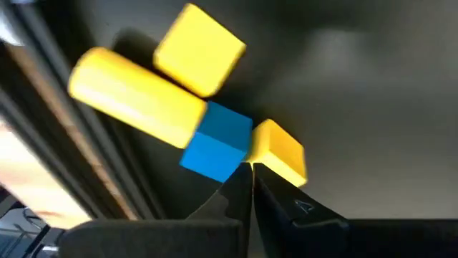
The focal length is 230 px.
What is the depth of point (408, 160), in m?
0.137
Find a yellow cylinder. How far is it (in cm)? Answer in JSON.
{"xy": [111, 84], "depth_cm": 10.4}
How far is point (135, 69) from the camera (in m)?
0.108
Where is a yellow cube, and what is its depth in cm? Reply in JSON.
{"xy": [199, 50], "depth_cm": 10.4}
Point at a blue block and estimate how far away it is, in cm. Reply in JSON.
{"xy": [218, 146], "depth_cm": 11.4}
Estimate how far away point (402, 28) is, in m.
0.094
